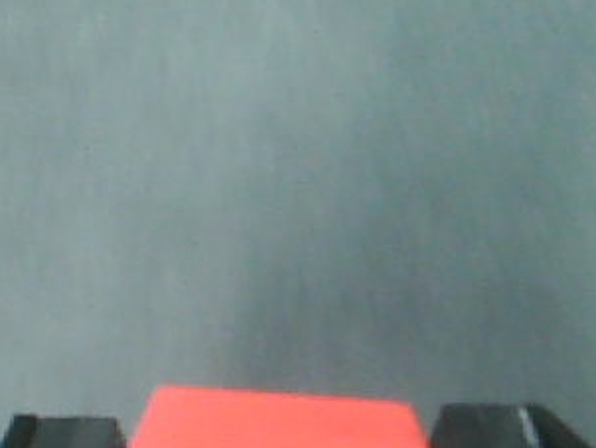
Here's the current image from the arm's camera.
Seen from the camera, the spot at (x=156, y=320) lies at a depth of 268 millimetres.
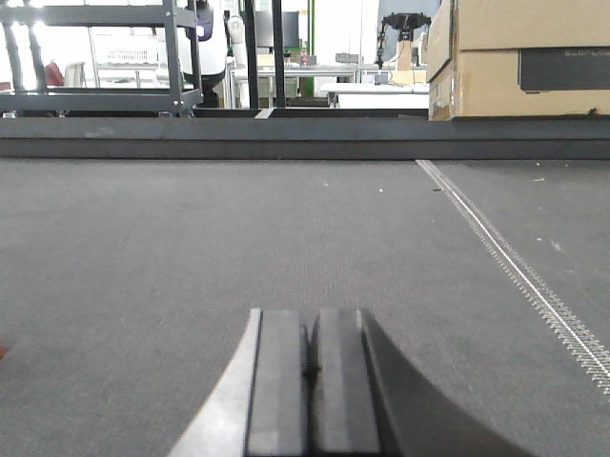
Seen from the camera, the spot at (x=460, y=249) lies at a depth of 535 millimetres.
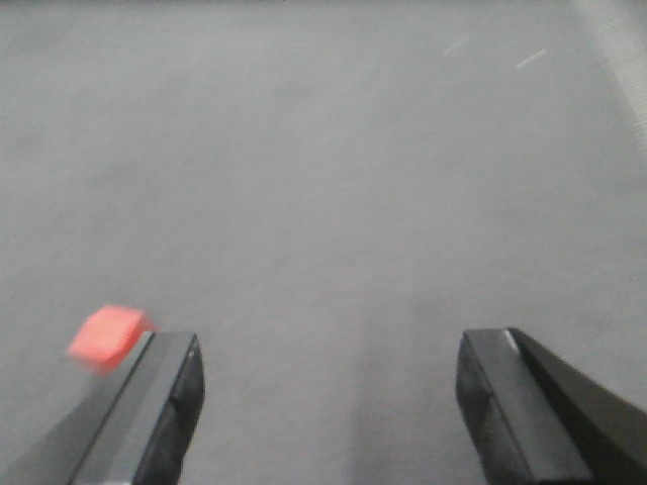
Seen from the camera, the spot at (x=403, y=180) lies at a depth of 499 millimetres.
